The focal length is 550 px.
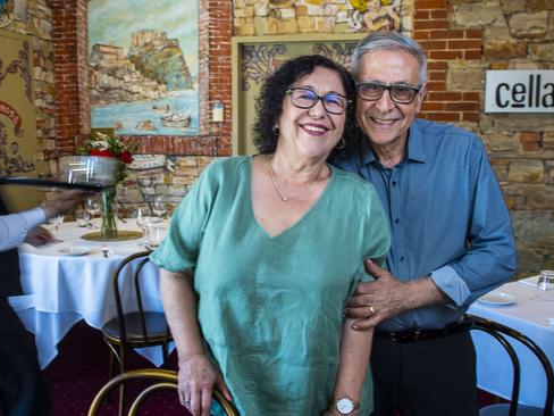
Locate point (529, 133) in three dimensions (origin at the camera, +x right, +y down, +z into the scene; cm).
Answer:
(189, -56, 416)

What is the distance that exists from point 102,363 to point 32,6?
3.45m

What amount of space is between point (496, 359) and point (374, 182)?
1.19 metres

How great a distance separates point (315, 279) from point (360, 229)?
174 millimetres

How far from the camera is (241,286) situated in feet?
4.20

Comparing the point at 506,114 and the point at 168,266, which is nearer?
the point at 168,266

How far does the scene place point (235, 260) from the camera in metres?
1.28

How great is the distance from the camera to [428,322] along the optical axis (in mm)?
1590

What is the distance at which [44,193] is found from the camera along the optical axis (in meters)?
5.24

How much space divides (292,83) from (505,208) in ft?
2.37

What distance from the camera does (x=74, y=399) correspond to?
3.18 metres

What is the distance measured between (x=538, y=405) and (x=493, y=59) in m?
2.74

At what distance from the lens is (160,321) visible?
123 inches

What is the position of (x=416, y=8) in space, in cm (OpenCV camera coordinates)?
(104, -149, 412)

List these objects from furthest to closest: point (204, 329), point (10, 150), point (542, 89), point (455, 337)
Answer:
point (10, 150), point (542, 89), point (455, 337), point (204, 329)

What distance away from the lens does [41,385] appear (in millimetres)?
2259

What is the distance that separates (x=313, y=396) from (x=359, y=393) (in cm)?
13

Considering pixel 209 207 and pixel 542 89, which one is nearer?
pixel 209 207

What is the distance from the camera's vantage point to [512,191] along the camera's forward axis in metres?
4.25

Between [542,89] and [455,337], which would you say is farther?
[542,89]

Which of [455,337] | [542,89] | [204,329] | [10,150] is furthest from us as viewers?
[10,150]

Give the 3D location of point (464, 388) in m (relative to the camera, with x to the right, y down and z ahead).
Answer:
(0.54, 0.52, 1.61)

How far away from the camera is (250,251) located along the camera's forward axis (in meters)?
1.29
